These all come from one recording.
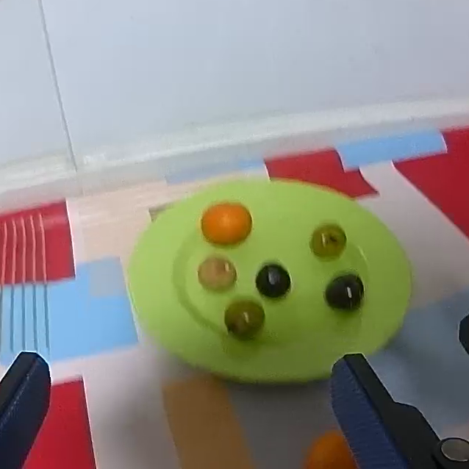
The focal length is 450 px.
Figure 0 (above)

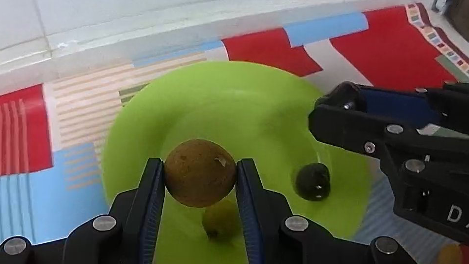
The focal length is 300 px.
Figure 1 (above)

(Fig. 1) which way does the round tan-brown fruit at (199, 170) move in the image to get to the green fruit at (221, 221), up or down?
down

